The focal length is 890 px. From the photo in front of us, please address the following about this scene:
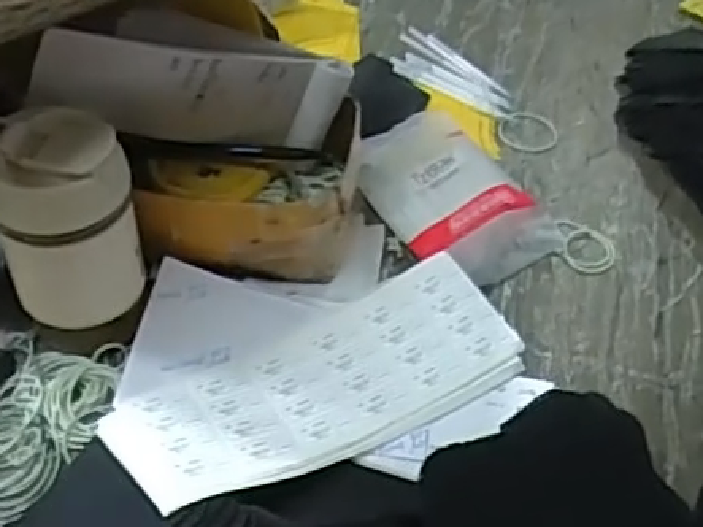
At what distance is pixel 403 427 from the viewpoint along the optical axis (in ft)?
1.853

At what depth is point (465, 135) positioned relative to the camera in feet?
2.459

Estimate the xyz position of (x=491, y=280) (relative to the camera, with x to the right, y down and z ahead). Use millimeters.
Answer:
(102, 12, 650)

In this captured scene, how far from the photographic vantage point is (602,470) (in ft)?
1.748

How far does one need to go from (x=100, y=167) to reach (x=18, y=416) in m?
0.173

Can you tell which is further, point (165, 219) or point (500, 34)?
point (500, 34)

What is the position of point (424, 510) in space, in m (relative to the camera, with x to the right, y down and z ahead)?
(0.041, 0.140, 0.505)

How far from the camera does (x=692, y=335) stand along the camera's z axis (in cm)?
62.9

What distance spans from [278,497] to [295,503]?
0.038ft

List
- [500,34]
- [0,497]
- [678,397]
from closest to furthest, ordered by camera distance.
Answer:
[0,497] < [678,397] < [500,34]

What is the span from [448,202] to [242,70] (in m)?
0.193

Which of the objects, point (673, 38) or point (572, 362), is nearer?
point (572, 362)

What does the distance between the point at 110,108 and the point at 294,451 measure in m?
0.254

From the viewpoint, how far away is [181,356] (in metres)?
0.589

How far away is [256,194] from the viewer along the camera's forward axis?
2.123ft

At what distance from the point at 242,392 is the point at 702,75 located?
48.4 centimetres

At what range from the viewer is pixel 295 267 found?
25.18 inches

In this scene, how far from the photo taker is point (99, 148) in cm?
51.4

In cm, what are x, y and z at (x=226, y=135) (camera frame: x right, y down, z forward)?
(-9.0, -9.2, 64.1)

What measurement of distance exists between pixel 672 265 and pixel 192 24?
1.276 feet

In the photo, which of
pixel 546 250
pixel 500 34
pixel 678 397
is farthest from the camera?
pixel 500 34

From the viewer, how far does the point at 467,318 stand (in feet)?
2.024

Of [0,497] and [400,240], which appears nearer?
[0,497]
